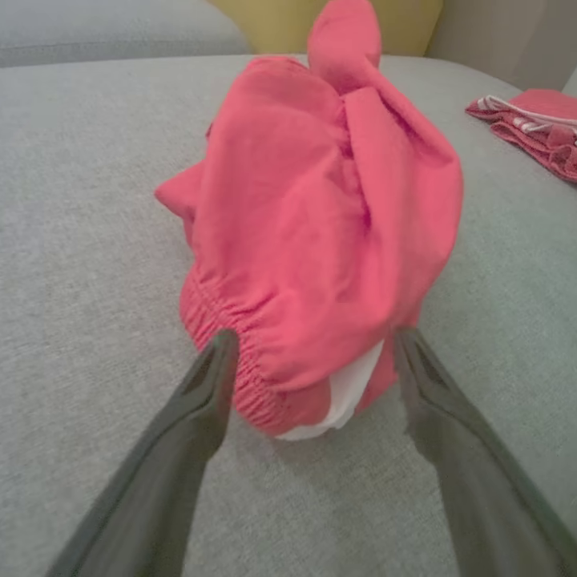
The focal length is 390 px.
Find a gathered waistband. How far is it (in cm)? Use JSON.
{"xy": [249, 392], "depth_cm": 12.0}
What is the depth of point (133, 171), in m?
0.218
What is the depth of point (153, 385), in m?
0.150
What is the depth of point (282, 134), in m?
0.148
